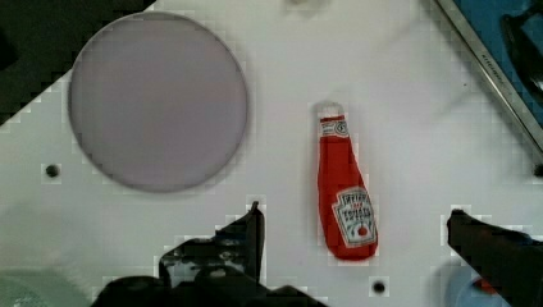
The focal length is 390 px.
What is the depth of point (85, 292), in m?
0.52
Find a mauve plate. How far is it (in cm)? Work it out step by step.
Pixel: (156, 101)
Opposite edges: (68, 101), (246, 101)
Apparent size = 246 - 68 = 178 px
Actual size: about 22.6 cm
Distance = focal length * actual size / apparent size = 390 * 22.6 / 178 = 49.5 cm
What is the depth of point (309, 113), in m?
0.53
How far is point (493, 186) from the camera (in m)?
0.55
